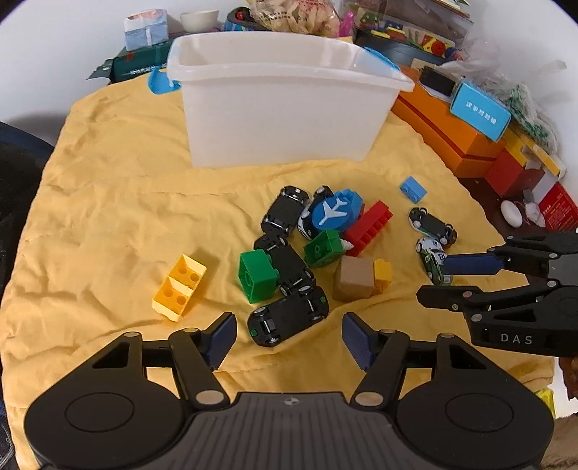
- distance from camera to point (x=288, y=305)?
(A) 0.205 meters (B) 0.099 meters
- (A)
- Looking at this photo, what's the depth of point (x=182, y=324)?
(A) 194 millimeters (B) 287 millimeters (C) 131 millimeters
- (A)
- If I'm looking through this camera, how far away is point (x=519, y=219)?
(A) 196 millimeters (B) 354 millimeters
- (B)
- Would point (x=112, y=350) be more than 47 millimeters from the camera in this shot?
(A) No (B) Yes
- (B)
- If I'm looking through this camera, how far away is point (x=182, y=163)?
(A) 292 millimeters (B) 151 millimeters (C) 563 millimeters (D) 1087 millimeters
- (A)
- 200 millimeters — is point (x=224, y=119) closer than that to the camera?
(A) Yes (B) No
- (B)
